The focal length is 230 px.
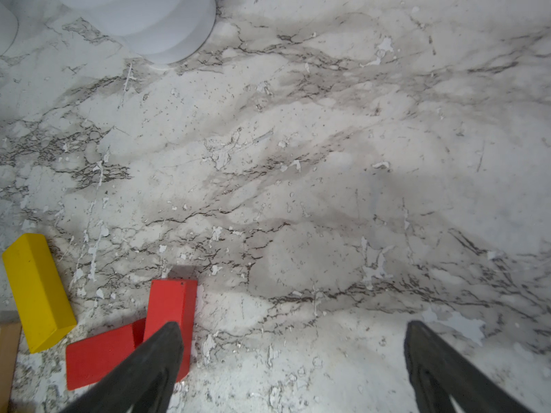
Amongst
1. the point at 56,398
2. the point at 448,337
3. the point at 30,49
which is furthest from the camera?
the point at 30,49

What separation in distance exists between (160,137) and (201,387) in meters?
0.191

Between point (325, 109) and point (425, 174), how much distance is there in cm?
8.5

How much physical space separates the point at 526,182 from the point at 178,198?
246 millimetres

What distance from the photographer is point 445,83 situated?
0.160 metres

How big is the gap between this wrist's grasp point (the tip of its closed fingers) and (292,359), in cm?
7.3

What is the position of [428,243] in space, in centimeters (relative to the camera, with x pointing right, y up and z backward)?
(9.9, -2.2, -14.5)

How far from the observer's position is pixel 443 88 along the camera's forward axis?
0.160 meters

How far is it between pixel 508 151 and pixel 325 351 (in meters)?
0.169

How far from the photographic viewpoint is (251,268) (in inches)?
6.77

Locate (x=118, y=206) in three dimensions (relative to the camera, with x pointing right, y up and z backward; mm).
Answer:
(-139, 0, -213)

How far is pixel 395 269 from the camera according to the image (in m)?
0.147

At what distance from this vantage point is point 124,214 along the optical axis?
8.27 inches

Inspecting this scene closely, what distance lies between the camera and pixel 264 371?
0.513 ft

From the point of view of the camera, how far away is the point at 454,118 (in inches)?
6.06

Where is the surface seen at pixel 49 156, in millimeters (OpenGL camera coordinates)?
(-230, 48, -248)

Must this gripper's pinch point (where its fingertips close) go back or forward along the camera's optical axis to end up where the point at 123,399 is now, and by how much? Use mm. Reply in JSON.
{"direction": "back", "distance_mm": 26}

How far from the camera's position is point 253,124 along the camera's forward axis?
7.63 inches

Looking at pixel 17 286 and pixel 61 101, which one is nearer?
pixel 17 286

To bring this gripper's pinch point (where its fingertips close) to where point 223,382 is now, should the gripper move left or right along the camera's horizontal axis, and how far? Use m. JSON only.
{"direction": "left", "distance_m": 0.041}

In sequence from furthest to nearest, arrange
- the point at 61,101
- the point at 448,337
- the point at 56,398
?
the point at 61,101 → the point at 56,398 → the point at 448,337

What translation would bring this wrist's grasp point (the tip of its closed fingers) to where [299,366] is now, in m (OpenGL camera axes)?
(0.011, -0.047, -0.056)

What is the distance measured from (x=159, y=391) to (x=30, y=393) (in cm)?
21.3

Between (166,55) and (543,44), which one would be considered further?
(166,55)

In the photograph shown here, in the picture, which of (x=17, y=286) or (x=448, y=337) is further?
(x=17, y=286)

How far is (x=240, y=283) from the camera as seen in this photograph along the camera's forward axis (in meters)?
0.172

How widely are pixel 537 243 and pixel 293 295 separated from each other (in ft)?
0.495
